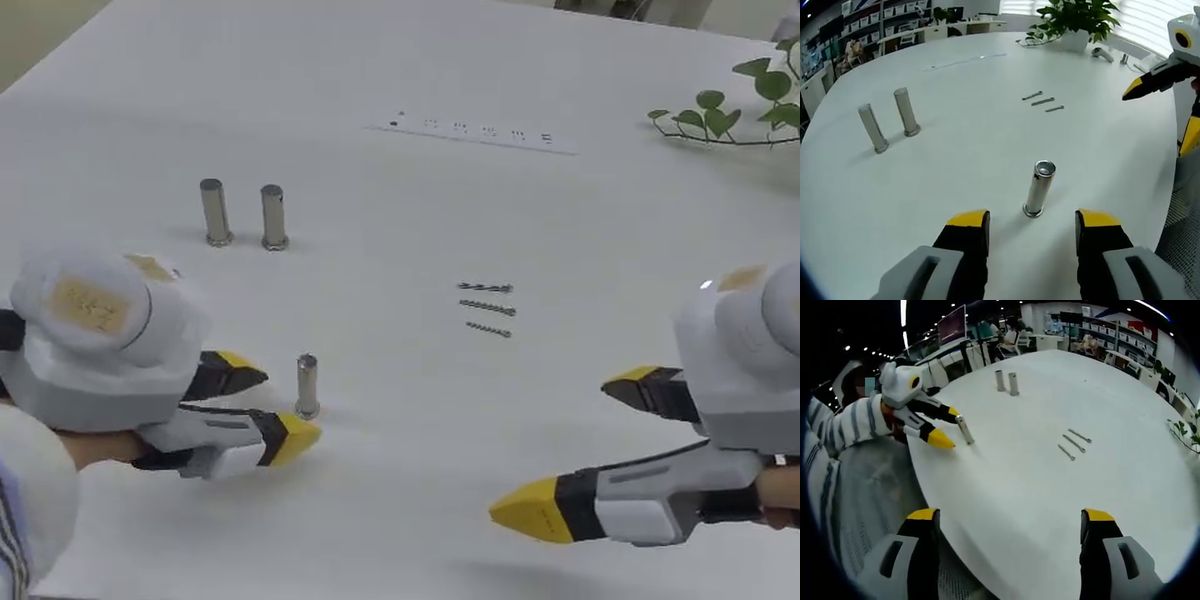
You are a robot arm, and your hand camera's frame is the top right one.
Prompt: Who's farther from the camera here, the surface at [1126, 38] or the leafy potted plant at pixel [1076, 16]? Answer in JSON.
Response: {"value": "surface at [1126, 38]"}

Prompt: Compute the depth of the surface at [1105, 17] in camera coordinates. (in millimetres) Answer in JSON.
Response: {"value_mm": 453}

Prompt: depth of the surface at [1104, 219]
(in millimetres) Answer in JSON.
Response: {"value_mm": 83}

